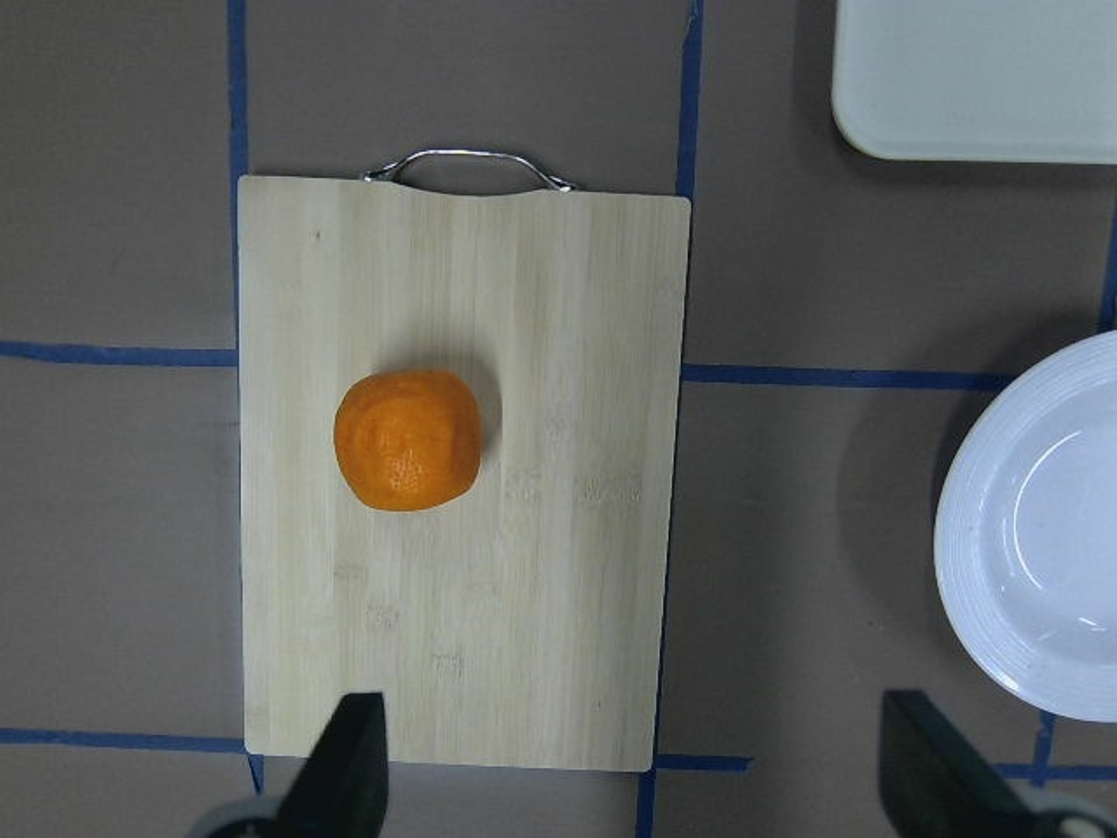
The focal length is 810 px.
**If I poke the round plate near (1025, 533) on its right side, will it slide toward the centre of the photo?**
Yes.

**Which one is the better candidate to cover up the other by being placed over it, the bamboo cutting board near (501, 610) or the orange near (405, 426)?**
The bamboo cutting board.

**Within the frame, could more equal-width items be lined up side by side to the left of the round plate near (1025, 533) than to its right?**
Yes.

